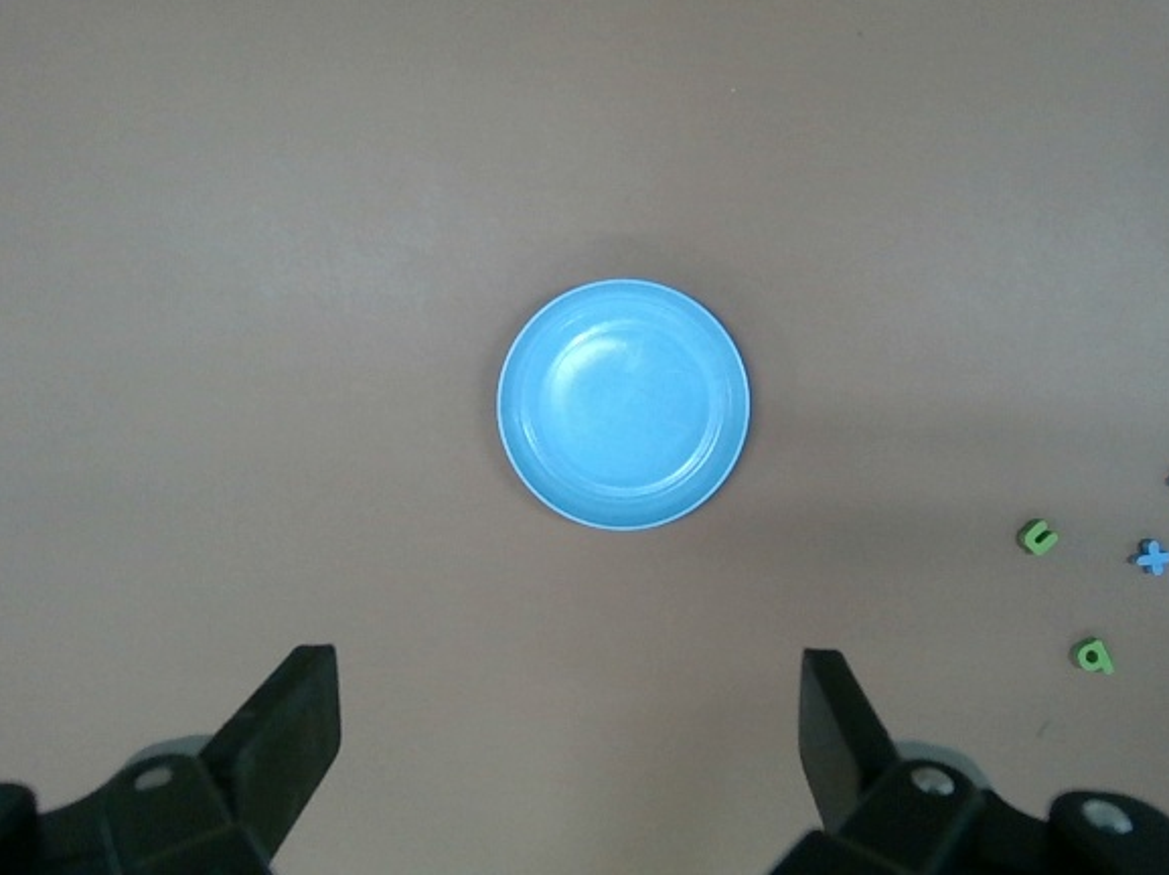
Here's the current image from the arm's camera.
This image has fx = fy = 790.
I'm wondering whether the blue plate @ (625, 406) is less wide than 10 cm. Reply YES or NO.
NO
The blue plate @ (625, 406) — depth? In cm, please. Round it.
It's about 65 cm away.
